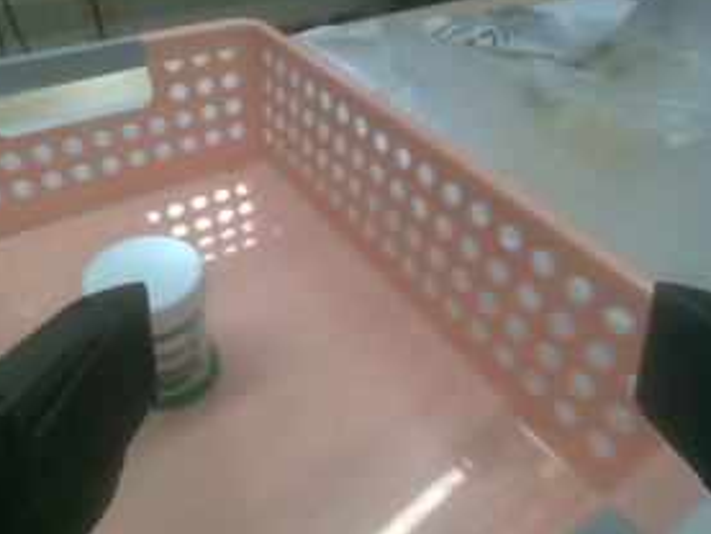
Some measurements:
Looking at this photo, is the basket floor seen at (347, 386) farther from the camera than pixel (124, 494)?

Yes

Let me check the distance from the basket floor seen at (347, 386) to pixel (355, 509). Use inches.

Best guess: 2.0 inches.

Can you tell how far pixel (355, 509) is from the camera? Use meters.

Its depth is about 0.189 meters.

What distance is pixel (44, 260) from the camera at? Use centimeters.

Roughly 27.0 centimeters from the viewpoint.

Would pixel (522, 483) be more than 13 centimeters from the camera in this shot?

Yes

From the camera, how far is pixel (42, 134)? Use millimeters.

Roughly 272 millimeters.

